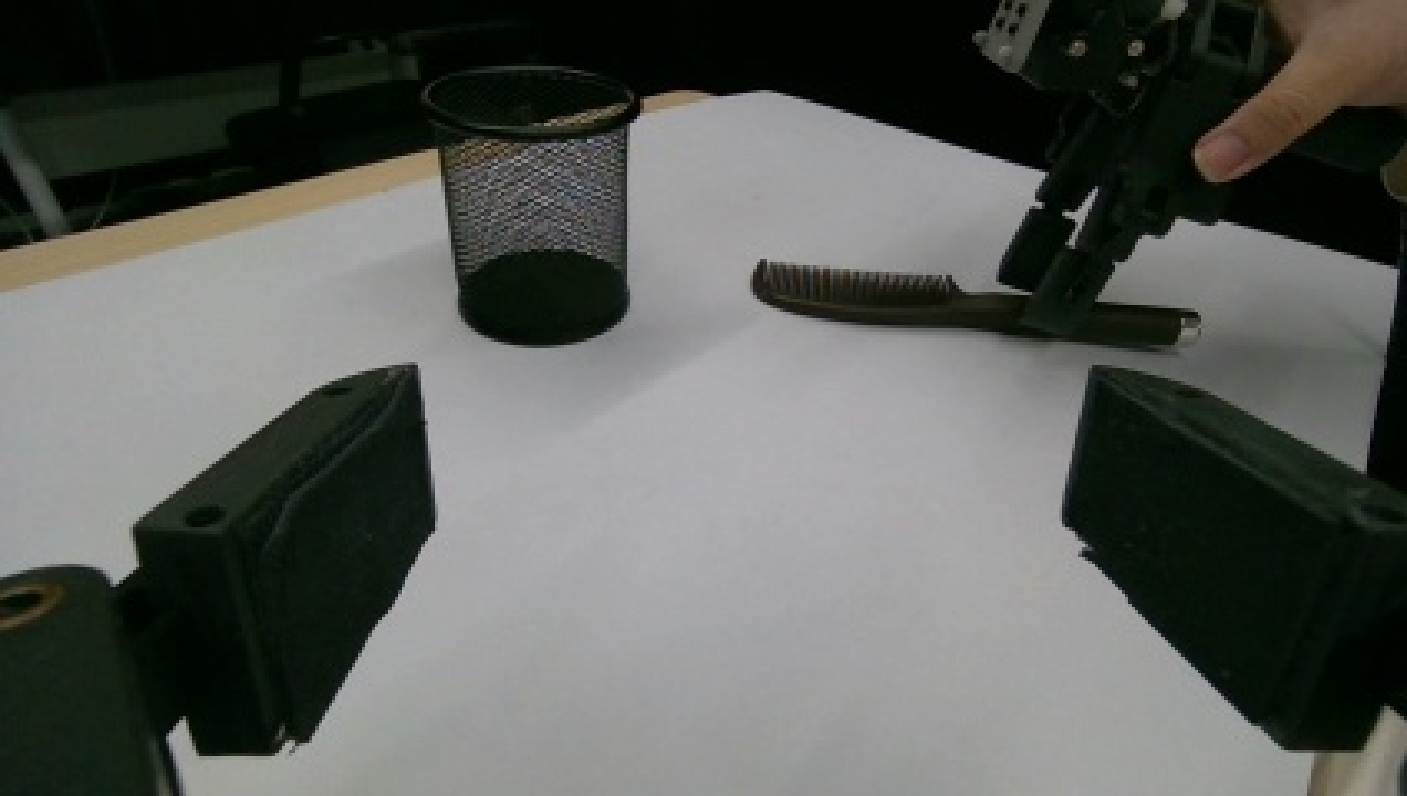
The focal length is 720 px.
the cup depth estimate (millimetres) = 296
width (the cup) (millimetres) = 75
the comb distance to camera (millimetres) = 373
the cup end-to-end length (millimetres) = 126
